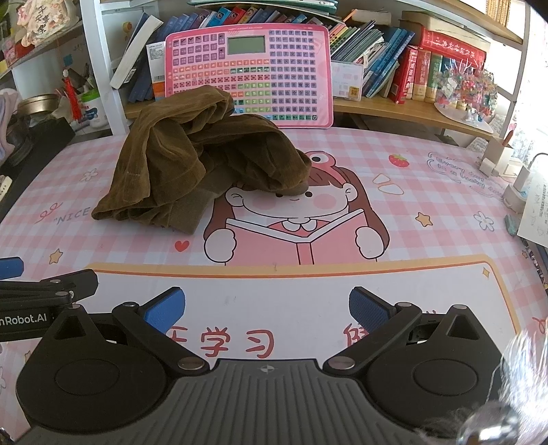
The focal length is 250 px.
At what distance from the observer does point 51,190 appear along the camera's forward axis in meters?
0.360

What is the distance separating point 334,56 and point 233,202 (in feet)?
1.261

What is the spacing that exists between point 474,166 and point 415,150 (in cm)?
15.1

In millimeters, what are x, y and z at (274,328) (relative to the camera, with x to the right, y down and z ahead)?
(8, 85, 204)

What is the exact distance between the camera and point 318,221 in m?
0.286

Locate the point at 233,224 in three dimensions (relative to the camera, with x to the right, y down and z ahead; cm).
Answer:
(-3.6, -0.4, 28.7)

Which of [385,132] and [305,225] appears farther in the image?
[385,132]

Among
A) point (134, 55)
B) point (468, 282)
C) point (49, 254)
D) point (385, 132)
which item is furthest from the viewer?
point (385, 132)

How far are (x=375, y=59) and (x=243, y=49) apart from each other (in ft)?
0.909

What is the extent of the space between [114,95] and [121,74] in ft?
0.198

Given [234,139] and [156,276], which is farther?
[234,139]

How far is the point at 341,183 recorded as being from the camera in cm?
33.4

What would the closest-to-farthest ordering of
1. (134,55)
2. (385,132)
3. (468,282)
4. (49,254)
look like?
(468,282)
(49,254)
(134,55)
(385,132)

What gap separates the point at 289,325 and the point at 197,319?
8.0cm

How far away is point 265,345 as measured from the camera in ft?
0.637

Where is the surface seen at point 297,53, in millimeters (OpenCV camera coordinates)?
(60, -321, 390)

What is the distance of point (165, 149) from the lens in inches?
7.76

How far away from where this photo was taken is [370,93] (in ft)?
1.571

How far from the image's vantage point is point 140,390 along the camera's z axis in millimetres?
41

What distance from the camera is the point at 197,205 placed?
259mm

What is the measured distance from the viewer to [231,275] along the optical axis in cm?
24.1

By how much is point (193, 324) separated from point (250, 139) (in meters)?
0.192

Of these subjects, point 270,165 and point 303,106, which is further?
point 303,106
